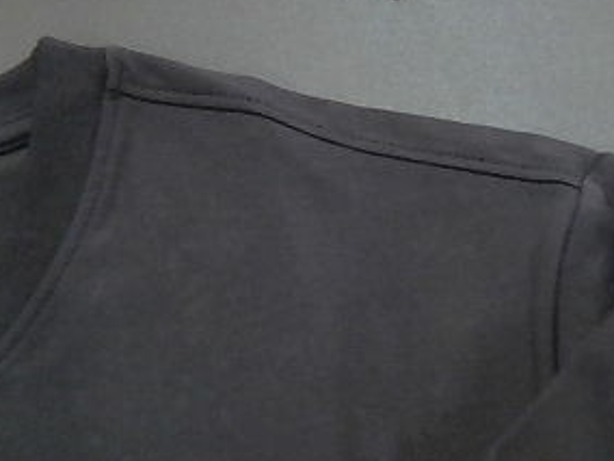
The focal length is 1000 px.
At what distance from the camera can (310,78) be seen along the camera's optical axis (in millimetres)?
278

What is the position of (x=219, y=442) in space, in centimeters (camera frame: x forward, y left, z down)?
(22.8, 2.0, 4.8)

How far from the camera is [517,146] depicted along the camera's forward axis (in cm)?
26.5

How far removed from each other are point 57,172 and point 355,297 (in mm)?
86

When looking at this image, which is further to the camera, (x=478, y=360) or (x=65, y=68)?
(x=65, y=68)

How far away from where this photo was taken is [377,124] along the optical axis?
0.270 metres

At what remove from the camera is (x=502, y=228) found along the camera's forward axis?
253 millimetres

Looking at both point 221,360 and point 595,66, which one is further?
point 595,66

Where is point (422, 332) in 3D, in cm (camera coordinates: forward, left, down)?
(24.0, -2.8, 2.5)

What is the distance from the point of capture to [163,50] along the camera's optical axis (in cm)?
28.5

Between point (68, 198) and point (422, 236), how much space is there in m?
0.092

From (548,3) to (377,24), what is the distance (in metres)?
0.050

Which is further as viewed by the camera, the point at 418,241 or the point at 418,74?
the point at 418,74

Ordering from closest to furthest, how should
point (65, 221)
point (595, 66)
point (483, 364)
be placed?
point (483, 364) → point (65, 221) → point (595, 66)

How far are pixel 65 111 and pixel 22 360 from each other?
72 mm

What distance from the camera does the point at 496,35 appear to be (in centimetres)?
28.4

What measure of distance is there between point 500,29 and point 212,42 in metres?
0.082

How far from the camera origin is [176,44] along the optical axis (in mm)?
286

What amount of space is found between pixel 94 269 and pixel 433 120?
0.321 feet

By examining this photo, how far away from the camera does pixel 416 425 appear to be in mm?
228

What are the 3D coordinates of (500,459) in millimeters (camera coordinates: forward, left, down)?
(218, -43, 50)

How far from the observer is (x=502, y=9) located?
0.289 m

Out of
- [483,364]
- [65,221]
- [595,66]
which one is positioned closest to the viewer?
[483,364]
